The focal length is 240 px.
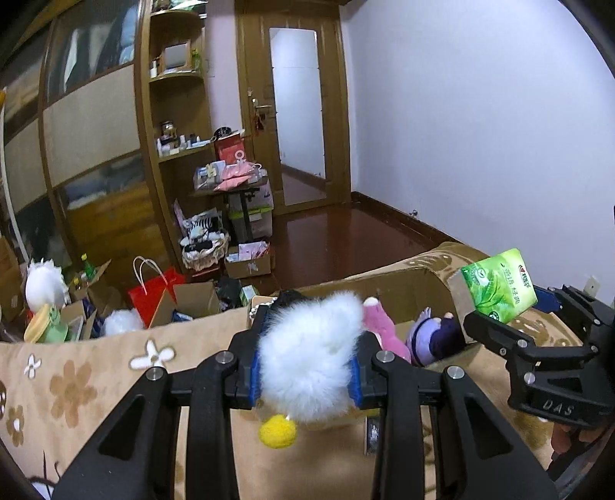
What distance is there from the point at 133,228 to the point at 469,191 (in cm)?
189.4

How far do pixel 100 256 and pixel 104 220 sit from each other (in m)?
0.227

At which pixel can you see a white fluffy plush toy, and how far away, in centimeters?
(308, 362), 8.0 centimeters

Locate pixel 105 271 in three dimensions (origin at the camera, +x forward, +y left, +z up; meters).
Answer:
(0.855, 0.968, -0.098)

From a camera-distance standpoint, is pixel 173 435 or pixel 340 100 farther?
pixel 340 100

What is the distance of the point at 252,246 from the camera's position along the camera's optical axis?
1.280 m

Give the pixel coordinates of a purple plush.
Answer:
[431, 335]

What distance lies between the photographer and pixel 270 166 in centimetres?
178.2

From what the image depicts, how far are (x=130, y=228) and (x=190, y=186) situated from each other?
17.28 inches

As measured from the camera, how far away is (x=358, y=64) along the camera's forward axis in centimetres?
150.1

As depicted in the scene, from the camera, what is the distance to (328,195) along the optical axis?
2.125m

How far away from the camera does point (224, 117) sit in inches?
57.76

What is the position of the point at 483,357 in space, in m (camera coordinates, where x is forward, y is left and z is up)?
(0.251, -0.267, -0.157)

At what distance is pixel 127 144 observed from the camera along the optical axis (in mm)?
837

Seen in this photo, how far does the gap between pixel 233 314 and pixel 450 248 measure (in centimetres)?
56.7

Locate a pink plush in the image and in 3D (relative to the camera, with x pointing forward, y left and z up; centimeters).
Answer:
[381, 323], at (25.6, -8.9, -8.4)

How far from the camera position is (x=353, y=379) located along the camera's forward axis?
0.247ft

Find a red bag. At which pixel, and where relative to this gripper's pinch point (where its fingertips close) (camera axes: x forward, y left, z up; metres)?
(154,296), offset (0.576, 0.528, -0.125)

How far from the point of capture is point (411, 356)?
10.16 inches

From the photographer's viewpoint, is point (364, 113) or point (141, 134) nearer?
point (141, 134)

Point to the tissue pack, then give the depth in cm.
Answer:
[500, 289], 12.2 cm

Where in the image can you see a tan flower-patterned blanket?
[96,385]

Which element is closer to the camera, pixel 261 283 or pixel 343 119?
pixel 261 283
